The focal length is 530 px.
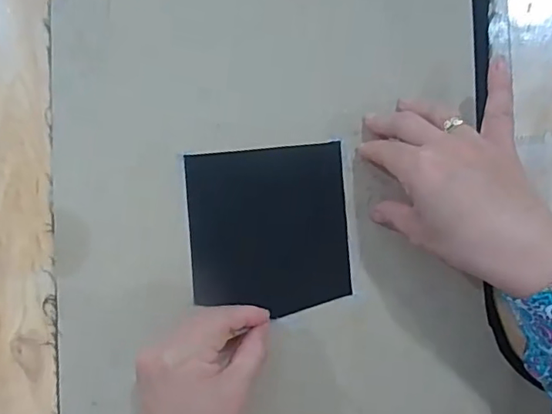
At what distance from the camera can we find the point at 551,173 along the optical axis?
1.198 feet

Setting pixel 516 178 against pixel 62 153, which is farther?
pixel 62 153

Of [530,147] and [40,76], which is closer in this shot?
[530,147]

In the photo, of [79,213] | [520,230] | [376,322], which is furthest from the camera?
[79,213]

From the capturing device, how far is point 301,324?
1.239ft

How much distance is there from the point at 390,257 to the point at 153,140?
19.3cm

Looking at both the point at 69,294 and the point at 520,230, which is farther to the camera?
the point at 69,294

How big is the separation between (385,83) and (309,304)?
0.167 meters

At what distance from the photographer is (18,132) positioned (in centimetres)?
42.1

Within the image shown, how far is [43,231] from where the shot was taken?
41.2cm

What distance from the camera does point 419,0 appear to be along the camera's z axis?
0.381m

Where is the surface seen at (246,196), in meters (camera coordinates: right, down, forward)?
(-0.021, -0.006, 0.394)

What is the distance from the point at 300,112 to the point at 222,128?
5.8 centimetres

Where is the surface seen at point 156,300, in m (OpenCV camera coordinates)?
(-0.089, 0.071, 0.390)

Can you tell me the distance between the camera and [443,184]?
0.292 m

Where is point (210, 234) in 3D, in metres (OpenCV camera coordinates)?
(-0.048, 0.023, 0.395)

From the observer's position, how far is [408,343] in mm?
362

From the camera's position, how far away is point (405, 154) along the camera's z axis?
1.044ft

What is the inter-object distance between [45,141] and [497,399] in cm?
38.2

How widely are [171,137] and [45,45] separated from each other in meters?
0.122

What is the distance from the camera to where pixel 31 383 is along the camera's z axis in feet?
1.337

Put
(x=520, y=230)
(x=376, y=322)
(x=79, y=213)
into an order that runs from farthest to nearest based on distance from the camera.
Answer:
(x=79, y=213) → (x=376, y=322) → (x=520, y=230)

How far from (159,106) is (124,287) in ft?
0.450
